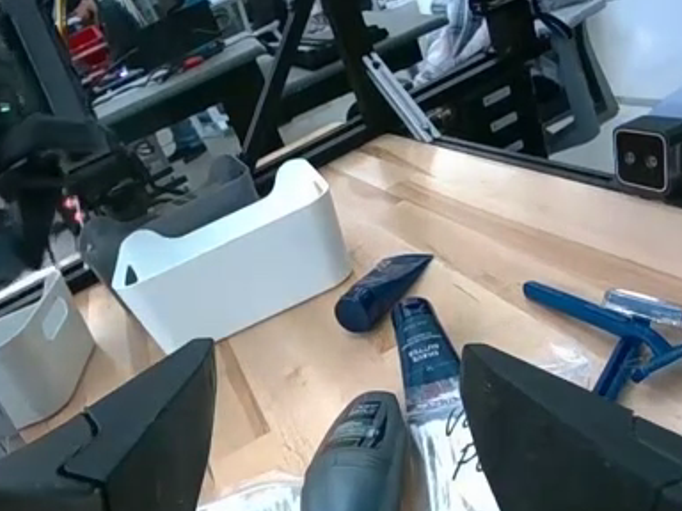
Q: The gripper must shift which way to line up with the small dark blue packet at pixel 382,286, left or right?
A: right
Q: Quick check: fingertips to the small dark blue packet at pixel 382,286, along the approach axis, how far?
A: 276 millimeters
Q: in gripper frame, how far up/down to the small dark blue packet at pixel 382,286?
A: 96 millimeters down
